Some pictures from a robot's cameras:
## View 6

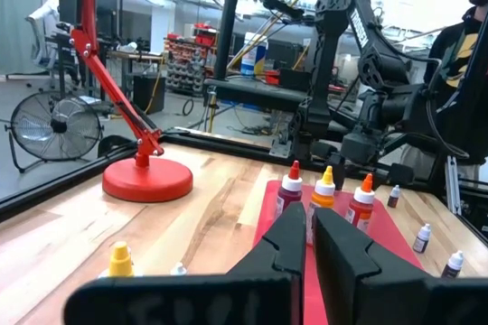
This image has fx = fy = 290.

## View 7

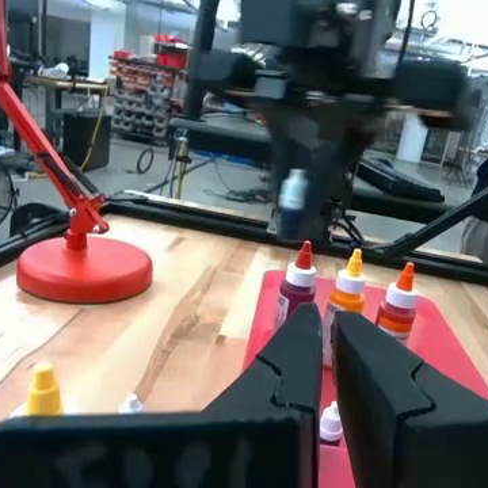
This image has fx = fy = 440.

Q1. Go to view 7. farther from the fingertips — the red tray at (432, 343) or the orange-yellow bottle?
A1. The red tray.

